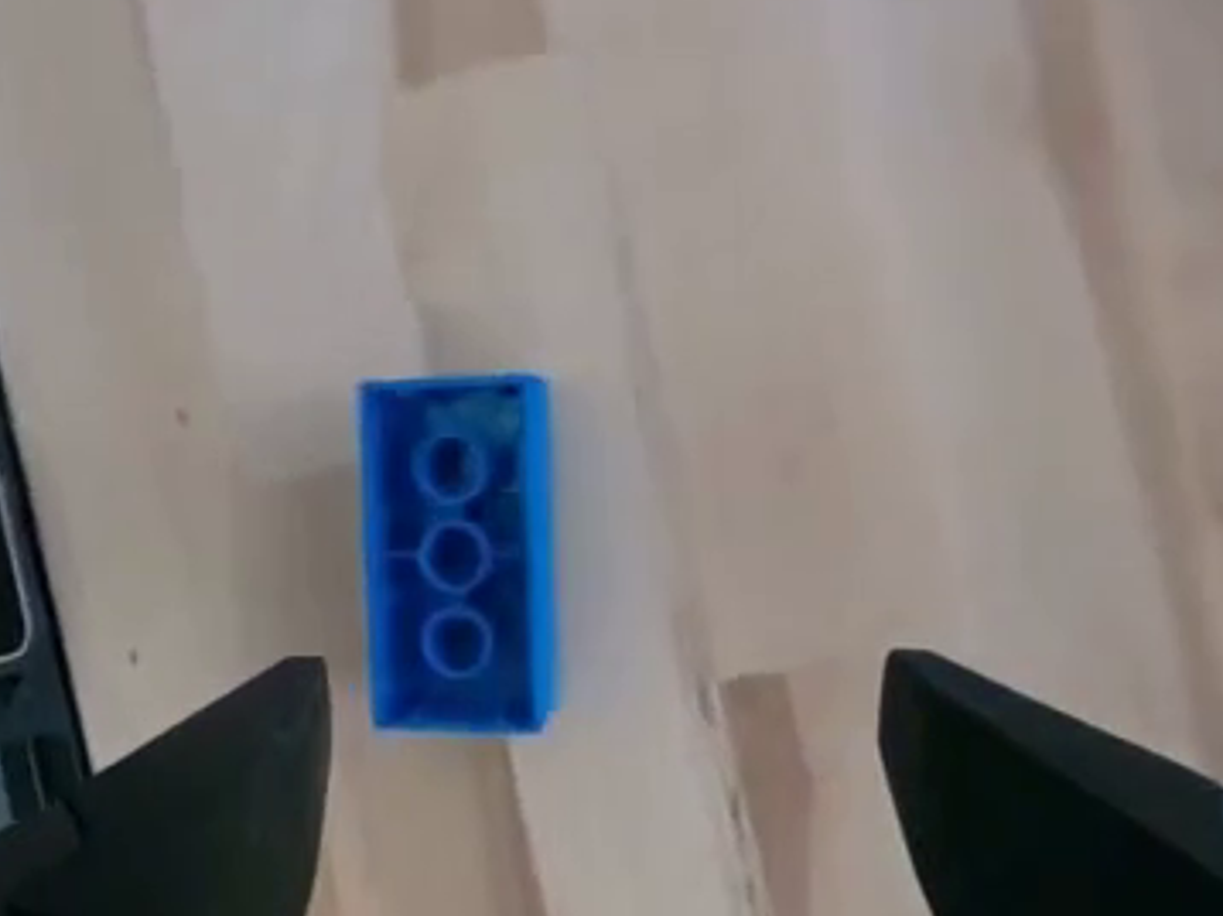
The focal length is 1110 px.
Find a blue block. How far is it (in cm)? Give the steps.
Location: (459, 432)
Endpoints: (454, 377), (462, 732)
Span in pixels = sqrt((462 - 454)^2 + (732 - 377)^2) = 355 px
Physical span ≈ 6.5 cm
Distance from the camera = focal length * physical span / span in pixels = 1110 * 6.5 / 355 = 20.3 cm
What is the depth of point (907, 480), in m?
0.206
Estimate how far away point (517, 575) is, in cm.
20.0
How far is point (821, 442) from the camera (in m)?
0.208
